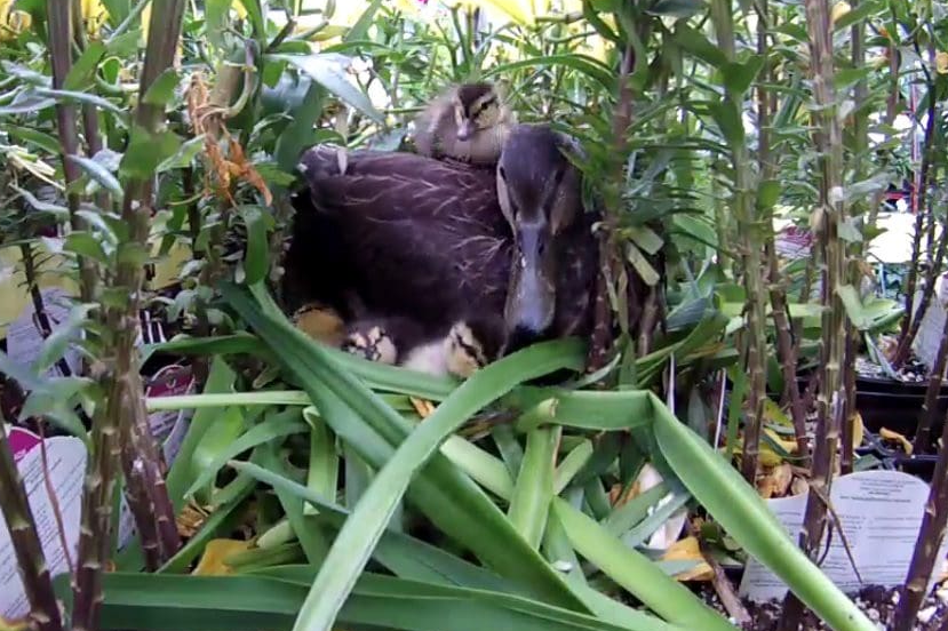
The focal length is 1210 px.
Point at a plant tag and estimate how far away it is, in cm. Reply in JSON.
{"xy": [860, 535], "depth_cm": 63.3}
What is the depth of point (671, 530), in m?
0.69
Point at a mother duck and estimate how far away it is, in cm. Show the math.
Pixel: (445, 252)
Endpoints: (287, 252), (594, 249)
Apparent span = √((594 − 287)² + (252 − 249)²) = 307 px
Actual span ≈ 21.1 cm
Distance from the camera = focal length × actual span ÷ apparent span = 1210 × 21.1 ÷ 307 = 83.2 cm
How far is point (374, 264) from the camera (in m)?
0.85
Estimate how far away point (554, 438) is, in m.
0.71
